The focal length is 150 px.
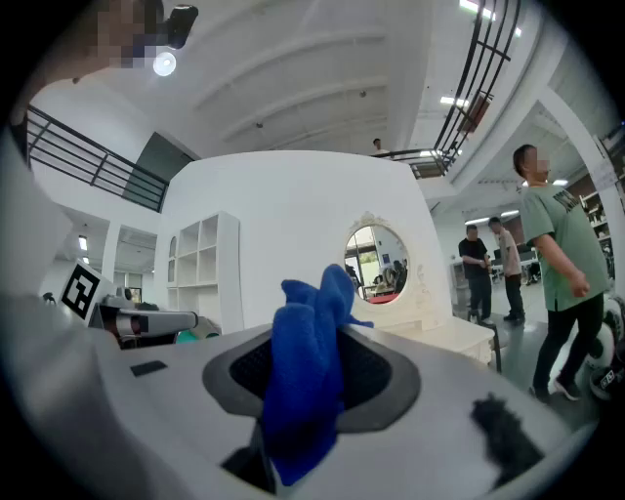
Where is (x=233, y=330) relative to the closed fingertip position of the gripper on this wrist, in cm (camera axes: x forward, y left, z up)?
(93.5, 65.5, -60.0)

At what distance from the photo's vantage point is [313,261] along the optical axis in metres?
1.126

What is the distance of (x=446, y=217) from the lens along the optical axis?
321.5 centimetres

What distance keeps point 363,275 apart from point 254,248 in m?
0.962

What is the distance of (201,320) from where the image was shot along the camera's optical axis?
111.1cm

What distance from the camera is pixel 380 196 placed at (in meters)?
1.079

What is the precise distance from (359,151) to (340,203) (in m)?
4.703

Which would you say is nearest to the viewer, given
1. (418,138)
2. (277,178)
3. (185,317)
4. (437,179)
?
(185,317)

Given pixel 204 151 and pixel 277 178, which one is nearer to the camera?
pixel 277 178

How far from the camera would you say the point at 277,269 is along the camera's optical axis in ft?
3.908

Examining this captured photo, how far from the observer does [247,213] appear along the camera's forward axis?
1382 mm

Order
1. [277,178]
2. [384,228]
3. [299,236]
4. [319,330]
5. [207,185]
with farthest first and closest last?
[207,185] > [277,178] > [299,236] > [384,228] > [319,330]

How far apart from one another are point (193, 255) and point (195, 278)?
34.4 cm

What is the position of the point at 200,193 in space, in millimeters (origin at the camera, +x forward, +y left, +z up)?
(1700, 1603, 818)

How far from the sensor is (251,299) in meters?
1.205

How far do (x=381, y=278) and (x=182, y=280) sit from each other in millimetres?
1859

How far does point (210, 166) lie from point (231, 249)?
1.638 m

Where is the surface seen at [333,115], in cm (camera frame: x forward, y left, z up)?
(348.0, -58.5, 409.9)

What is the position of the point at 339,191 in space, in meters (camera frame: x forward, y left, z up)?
(1.175, -0.212, 0.502)

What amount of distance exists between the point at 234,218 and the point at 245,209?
0.475 feet

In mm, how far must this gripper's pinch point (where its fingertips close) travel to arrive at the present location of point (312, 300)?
20

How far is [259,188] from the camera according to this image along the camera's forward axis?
1.406m

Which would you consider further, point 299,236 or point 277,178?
point 277,178

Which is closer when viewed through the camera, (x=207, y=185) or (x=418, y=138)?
(x=207, y=185)

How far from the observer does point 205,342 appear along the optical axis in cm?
6.2

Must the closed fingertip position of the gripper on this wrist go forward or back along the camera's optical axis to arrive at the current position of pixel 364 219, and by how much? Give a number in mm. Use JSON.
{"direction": "forward", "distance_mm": 916}

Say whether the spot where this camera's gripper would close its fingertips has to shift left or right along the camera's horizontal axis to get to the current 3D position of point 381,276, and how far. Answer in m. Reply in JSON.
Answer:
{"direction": "right", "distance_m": 0.486}
